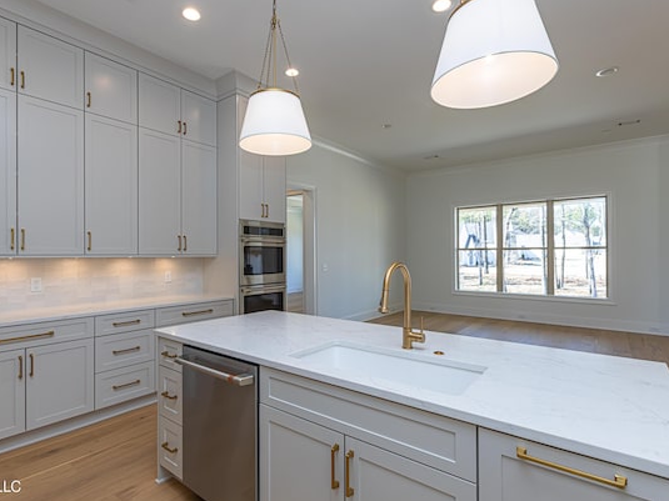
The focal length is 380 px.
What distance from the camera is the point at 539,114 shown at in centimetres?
482

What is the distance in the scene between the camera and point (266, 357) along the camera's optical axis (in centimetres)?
152

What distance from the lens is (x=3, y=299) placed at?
2683mm

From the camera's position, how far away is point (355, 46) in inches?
125

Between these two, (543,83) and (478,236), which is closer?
(543,83)

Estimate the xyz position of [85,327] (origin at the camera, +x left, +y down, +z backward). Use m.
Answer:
(1.84, 0.57, -2.70)

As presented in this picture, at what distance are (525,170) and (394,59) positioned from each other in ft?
15.1

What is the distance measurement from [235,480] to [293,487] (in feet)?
1.17

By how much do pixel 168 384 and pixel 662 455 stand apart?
6.46ft

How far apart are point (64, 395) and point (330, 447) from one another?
7.55 feet

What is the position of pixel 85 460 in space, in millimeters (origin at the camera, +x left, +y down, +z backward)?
(1565, 1319, -2310)

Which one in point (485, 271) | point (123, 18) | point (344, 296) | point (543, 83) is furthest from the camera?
point (485, 271)

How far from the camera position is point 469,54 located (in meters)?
1.15

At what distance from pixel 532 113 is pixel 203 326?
4637mm

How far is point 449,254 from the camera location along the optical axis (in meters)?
7.76

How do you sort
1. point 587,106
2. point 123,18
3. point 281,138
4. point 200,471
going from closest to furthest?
point 200,471 → point 281,138 → point 123,18 → point 587,106

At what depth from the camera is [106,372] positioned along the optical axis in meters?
2.83

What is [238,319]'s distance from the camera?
2361mm

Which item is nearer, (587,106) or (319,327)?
(319,327)

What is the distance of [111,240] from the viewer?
9.95 ft

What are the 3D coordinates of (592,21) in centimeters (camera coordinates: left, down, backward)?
(-190, -170, -290)

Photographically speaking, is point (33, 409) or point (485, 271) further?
point (485, 271)

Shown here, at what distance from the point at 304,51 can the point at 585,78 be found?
277cm
